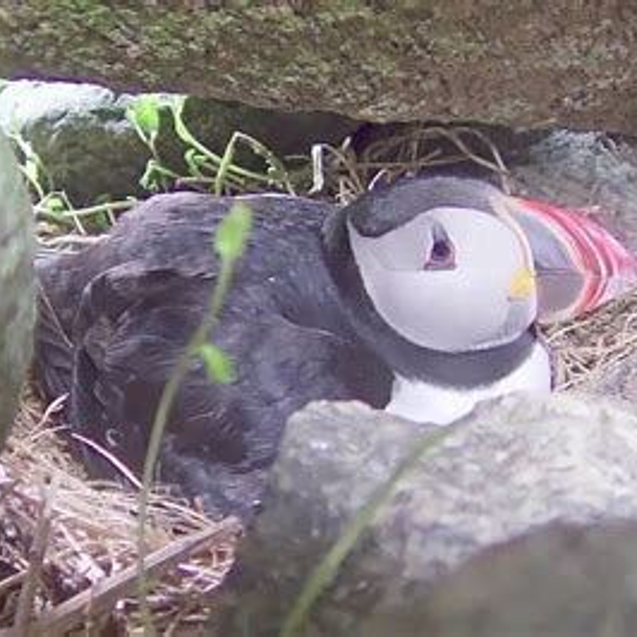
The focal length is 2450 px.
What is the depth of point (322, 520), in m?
0.65
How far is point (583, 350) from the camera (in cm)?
103.1
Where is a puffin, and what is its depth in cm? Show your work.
Pixel: (307, 317)
Edge pixels: (34, 374), (628, 255)
Apparent span = √((628 − 34)² + (374 − 255)²) = 606 px
True span ≈ 23.0 cm
Distance = focal length × true span ÷ apparent span = 2450 × 23.0 ÷ 606 = 93.0 cm
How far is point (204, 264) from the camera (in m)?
0.94
